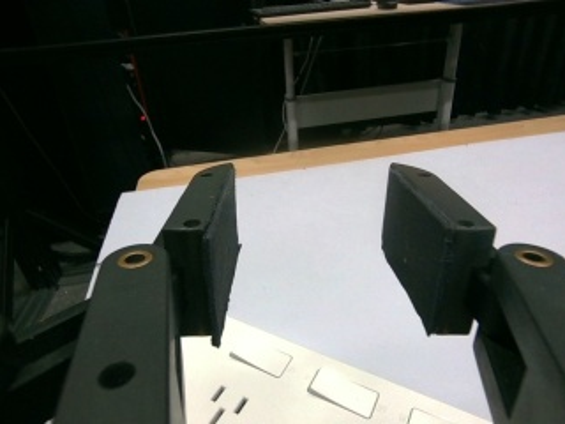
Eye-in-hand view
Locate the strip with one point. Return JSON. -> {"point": [309, 393]}
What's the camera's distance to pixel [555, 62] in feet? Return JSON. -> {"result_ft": 7.4}
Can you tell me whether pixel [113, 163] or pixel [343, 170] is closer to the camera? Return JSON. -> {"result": "pixel [343, 170]"}
